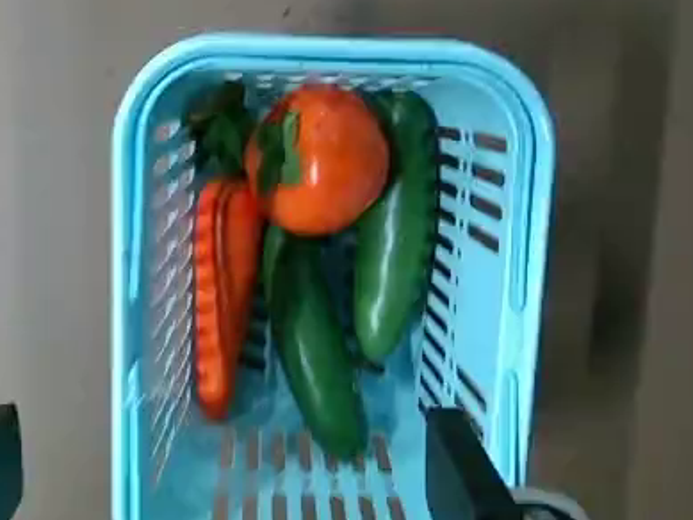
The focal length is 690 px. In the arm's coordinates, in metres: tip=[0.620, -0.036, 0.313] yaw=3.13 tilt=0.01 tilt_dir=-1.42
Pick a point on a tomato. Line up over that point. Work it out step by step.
Tomato: pixel (321, 159)
Going straight down, the gripper lands at: (254, 216)
Error right in the image ≈ 0.038 m
Error up in the image ≈ 0.037 m
Image right, in the arm's axes = (cos(yaw), sin(yaw)) = (cos(3.13), sin(3.13)) = (-1.000, 0.012)
Image up, in the arm's axes = (-sin(yaw), cos(yaw)) = (-0.012, -1.000)
Move = error right × image right + error up × image up = 0.038 × (-1.000, 0.012) + 0.037 × (-0.012, -1.000) = (-0.038, -0.037) m
Target = tip + move = (0.620, -0.036) + (-0.038, -0.037) = (0.582, -0.073) m
Distance to move = √((-0.038)² + (-0.037)²) = 0.053 m
Lined up to begin with (within 0.02 m)? 0.053 ≥ 0.02, so no
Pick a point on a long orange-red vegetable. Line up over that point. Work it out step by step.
Long orange-red vegetable: pixel (223, 276)
Going straight down, the gripper lands at: (254, 216)
Error right in the image ≈ -0.021 m
Error up in the image ≈ -0.038 m
Image right, in the arm's axes = (cos(yaw), sin(yaw)) = (cos(3.13), sin(3.13)) = (-1.000, 0.012)
Image up, in the arm's axes = (-sin(yaw), cos(yaw)) = (-0.012, -1.000)
Move = error right × image right + error up × image up = -0.021 × (-1.000, 0.012) + (-0.038) × (-0.012, -1.000) = (0.021, 0.038) m
Target = tip + move = (0.620, -0.036) + (0.021, 0.038) = (0.641, 0.002) m
Distance to move = √(0.021² + 0.038²) = 0.043 m
Lined up to begin with (within 0.02 m)? 0.043 ≥ 0.02, so no
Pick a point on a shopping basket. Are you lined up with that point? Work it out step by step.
Shopping basket: pixel (513, 276)
Going straight down, the gripper lands at: (254, 216)
Error right in the image ≈ 0.125 m
Error up in the image ≈ -0.015 m
Image right, in the arm's axes = (cos(yaw), sin(yaw)) = (cos(3.13), sin(3.13)) = (-1.000, 0.012)
Image up, in the arm's axes = (-sin(yaw), cos(yaw)) = (-0.012, -1.000)
Move = error right × image right + error up × image up = 0.125 × (-1.000, 0.012) + (-0.015) × (-0.012, -1.000) = (-0.125, 0.017) m
Target = tip + move = (0.620, -0.036) + (-0.125, 0.017) = (0.495, -0.019) m
Distance to move = √((-0.125)² + 0.017²) = 0.126 m
Lined up (within 0.02 m)? 0.126 ≥ 0.02, so no
